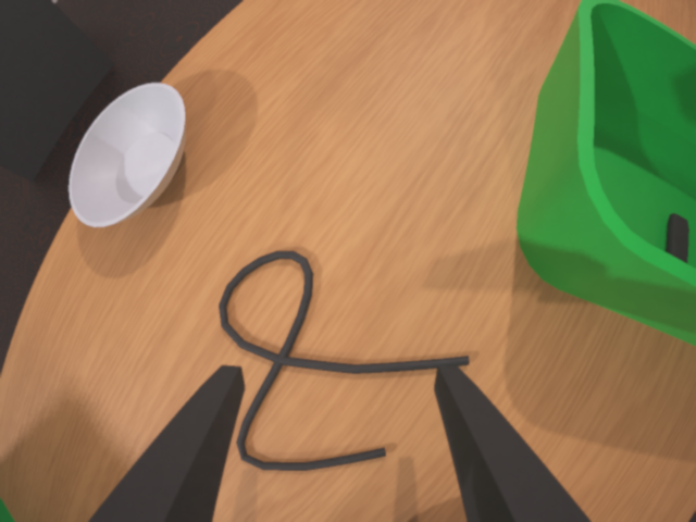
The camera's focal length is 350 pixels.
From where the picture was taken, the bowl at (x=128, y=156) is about 24.1 centimeters away.
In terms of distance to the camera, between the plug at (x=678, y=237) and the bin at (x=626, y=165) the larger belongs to the bin.
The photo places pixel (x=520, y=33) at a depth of 21.9 centimeters.
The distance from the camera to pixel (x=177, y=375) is 20.1 centimeters.
